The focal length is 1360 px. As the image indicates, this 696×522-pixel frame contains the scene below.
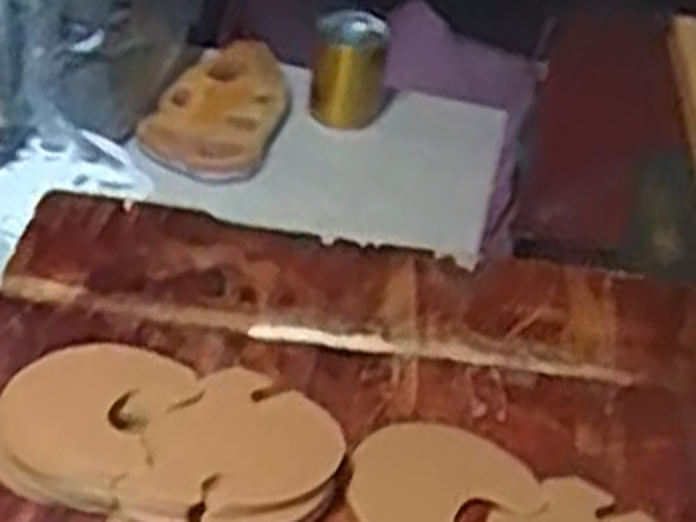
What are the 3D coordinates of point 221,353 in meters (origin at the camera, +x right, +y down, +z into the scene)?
(-0.076, 0.055, 0.807)

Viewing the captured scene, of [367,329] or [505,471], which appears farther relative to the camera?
[367,329]

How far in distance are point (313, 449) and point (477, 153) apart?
0.62 meters

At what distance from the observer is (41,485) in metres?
0.70

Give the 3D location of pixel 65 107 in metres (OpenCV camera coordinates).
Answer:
(-0.251, -0.136, 1.191)

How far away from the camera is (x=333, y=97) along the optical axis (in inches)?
51.98

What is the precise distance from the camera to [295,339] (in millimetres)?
831

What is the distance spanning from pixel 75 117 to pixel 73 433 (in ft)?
1.82

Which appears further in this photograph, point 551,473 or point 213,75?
point 213,75

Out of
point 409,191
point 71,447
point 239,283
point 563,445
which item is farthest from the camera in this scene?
point 409,191

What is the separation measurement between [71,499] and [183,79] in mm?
680

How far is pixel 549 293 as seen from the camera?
891mm

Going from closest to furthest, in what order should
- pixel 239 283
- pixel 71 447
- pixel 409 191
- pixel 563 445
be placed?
pixel 71 447, pixel 563 445, pixel 239 283, pixel 409 191

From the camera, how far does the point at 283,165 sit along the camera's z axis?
135.2 centimetres

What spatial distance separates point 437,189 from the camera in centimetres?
127.3

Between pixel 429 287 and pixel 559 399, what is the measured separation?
11.9cm

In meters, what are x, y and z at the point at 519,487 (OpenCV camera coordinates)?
(0.092, 0.123, 0.741)

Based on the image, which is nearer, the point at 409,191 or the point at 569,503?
the point at 569,503

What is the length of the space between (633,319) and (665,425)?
80 mm

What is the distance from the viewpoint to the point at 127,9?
1.18 meters

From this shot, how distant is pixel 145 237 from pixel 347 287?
141 mm

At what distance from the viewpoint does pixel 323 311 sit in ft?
2.81

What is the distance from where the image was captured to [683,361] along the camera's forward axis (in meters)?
0.84
